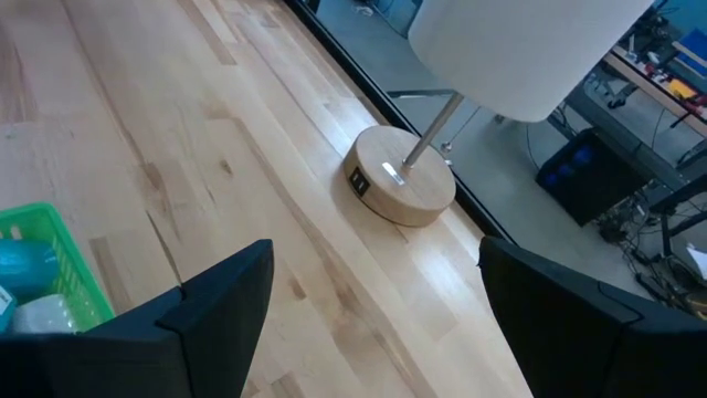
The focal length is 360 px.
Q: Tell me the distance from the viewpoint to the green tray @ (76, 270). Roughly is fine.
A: 21 cm.
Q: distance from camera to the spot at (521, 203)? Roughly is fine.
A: 241 cm.
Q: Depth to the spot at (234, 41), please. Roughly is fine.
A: 51 cm.
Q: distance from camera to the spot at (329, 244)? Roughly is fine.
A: 36 cm.
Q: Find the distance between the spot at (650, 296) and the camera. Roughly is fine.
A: 235 cm.
